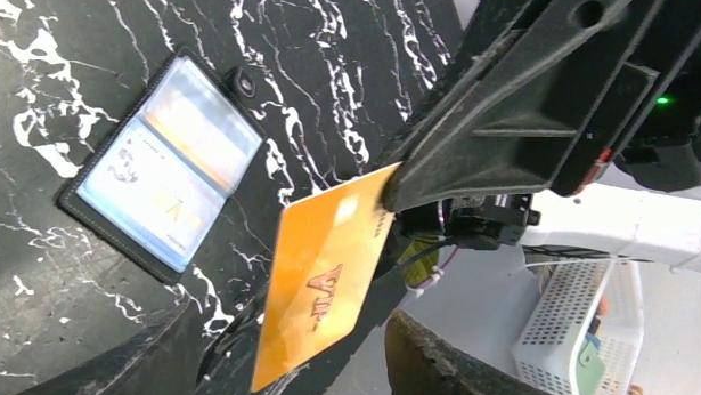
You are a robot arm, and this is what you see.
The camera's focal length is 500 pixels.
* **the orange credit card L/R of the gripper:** Right.
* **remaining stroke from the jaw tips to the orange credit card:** 1.8 centimeters.
